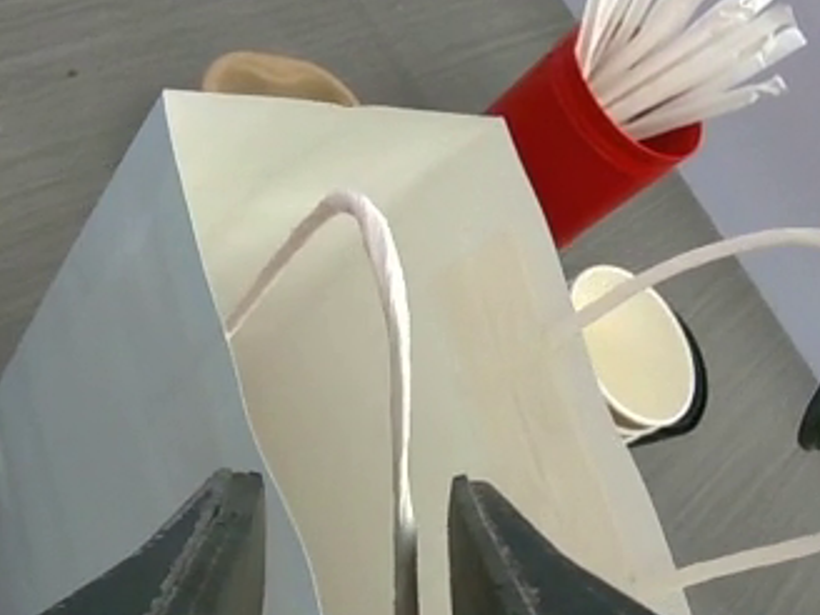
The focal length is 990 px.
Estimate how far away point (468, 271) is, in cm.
31.0
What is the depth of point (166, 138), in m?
0.241
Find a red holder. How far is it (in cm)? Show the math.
Position in the image: (586, 166)
Edge pixels: (541, 64), (635, 193)
Size in the image = sqrt((635 - 541)**2 + (193 - 64)**2) = 160 px
Physical size ~ 9.6 cm
Distance from the camera = focal length * physical size / size in the image = 990 * 9.6 / 160 = 59.4 cm
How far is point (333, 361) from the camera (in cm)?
34.7
